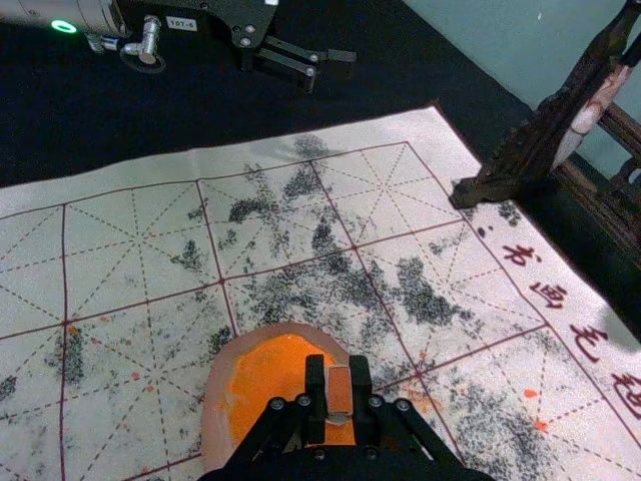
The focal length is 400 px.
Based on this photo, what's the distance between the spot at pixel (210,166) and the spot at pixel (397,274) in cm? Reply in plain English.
Just about 17.8 cm.

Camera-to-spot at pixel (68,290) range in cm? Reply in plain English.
Around 25.7 cm.

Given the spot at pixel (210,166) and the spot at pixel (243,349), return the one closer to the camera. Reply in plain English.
The spot at pixel (243,349), by the look of it.

